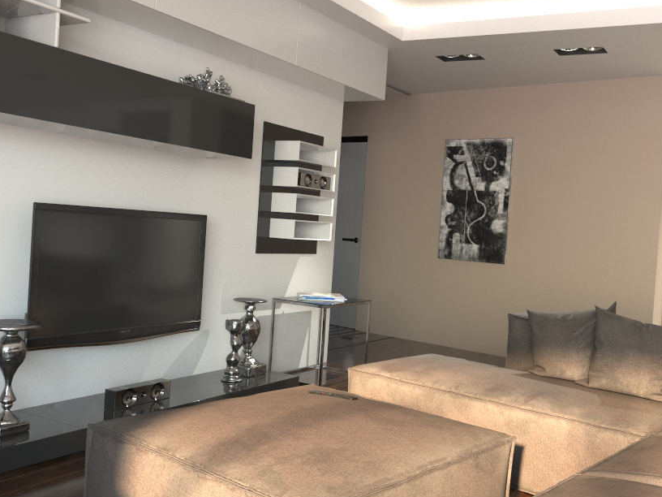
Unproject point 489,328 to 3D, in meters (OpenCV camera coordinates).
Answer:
(1.48, 0.75, 6.57)

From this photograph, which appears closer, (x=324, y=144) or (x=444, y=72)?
(x=324, y=144)

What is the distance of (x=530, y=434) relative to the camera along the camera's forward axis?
2.91 m

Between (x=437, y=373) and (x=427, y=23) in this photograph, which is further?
(x=427, y=23)

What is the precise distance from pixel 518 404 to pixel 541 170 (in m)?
3.68

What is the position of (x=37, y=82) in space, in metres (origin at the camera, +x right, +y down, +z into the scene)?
(-1.22, -0.70, 3.18)

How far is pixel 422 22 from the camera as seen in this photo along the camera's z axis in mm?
5303

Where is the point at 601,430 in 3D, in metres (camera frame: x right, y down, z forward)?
(1.06, 0.72, 2.71)

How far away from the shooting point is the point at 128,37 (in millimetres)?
4017

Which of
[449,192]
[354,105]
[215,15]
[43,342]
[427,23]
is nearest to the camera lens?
[43,342]

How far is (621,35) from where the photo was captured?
4570mm

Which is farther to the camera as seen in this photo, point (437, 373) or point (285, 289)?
point (285, 289)

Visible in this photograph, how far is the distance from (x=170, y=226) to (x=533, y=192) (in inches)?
136

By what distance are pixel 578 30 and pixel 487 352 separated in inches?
124

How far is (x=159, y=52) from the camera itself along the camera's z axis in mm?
4196

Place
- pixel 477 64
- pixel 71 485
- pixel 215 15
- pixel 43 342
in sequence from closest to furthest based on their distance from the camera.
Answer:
pixel 71 485 → pixel 43 342 → pixel 215 15 → pixel 477 64

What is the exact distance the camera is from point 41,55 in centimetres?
319

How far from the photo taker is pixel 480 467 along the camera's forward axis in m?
2.35

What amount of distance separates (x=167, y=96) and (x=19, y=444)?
5.78 feet

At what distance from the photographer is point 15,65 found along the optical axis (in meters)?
3.10

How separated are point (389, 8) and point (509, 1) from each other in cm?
89

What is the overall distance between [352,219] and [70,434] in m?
4.87

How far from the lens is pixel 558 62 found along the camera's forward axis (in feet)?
17.9
